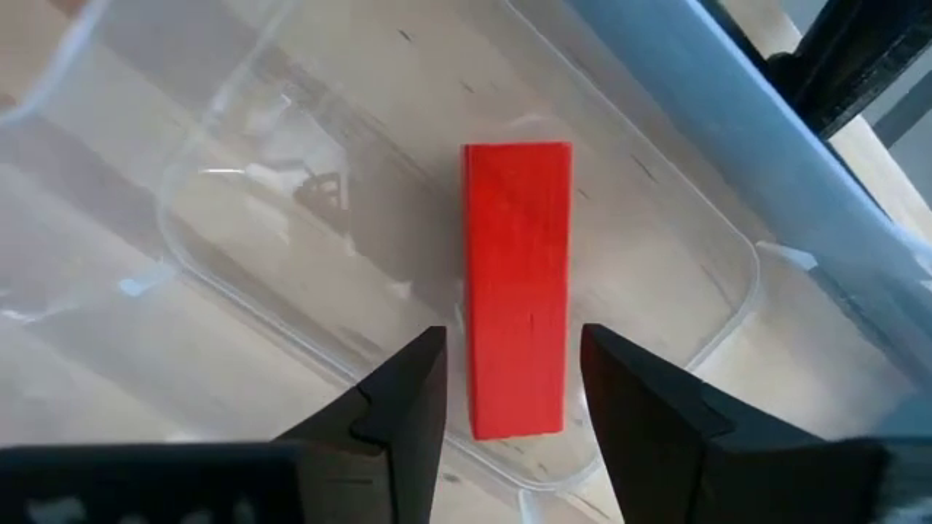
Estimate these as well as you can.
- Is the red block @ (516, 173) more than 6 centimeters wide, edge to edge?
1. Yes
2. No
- 2
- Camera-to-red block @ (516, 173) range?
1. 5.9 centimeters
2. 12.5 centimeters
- 2
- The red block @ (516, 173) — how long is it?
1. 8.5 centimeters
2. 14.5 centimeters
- 1
